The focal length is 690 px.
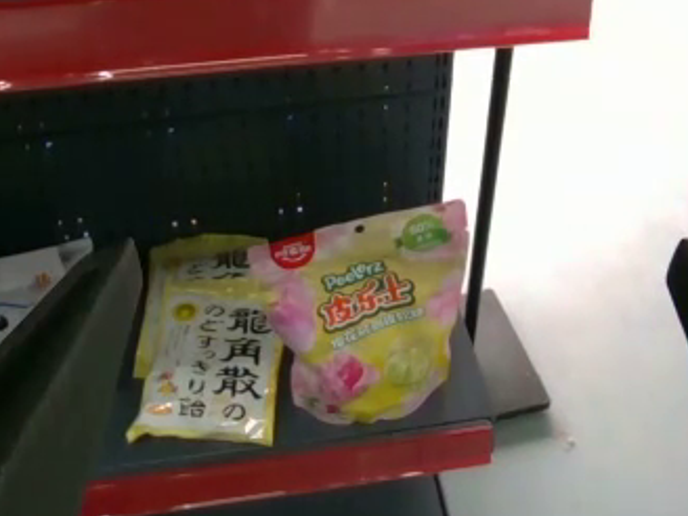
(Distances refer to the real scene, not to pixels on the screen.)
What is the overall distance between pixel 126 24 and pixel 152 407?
0.401 metres

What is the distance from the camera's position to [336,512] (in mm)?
992

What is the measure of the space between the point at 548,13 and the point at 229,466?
0.459 m

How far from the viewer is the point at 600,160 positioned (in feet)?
5.666

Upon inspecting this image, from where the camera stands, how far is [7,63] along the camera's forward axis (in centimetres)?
31.8

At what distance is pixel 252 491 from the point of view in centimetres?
62.6

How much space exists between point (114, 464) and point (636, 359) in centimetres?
109.2

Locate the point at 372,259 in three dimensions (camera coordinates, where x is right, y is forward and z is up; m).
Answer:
(0.023, 0.546, -0.002)

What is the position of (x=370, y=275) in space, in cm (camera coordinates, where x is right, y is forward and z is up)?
(2.1, 55.4, -1.5)

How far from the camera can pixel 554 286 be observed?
1479 millimetres

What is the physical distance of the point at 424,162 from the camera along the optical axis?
79.1 cm

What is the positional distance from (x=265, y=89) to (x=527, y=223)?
3.361 ft

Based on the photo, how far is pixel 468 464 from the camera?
0.648 meters

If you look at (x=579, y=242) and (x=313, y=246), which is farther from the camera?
(x=579, y=242)

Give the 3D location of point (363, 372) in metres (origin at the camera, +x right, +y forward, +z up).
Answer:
(0.018, 0.591, -0.099)

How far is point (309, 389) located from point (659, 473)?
2.920 ft

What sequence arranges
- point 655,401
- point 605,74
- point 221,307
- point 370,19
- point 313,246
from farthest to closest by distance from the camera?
point 605,74
point 655,401
point 221,307
point 313,246
point 370,19

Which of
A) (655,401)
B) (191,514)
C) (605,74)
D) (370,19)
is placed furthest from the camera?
(605,74)

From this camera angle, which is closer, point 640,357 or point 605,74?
point 640,357

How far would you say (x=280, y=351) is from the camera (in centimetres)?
67.7

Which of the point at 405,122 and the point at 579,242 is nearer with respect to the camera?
the point at 405,122

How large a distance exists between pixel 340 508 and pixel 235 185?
0.512 meters

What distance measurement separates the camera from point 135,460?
612 mm
